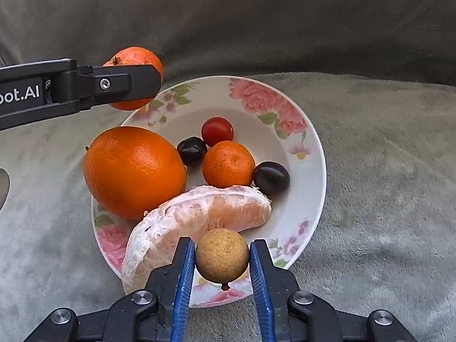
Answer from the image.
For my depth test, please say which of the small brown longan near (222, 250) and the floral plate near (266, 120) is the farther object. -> The floral plate.
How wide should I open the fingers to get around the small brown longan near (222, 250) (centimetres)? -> ~2.5 cm.
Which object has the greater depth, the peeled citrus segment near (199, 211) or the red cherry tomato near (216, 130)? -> The red cherry tomato.
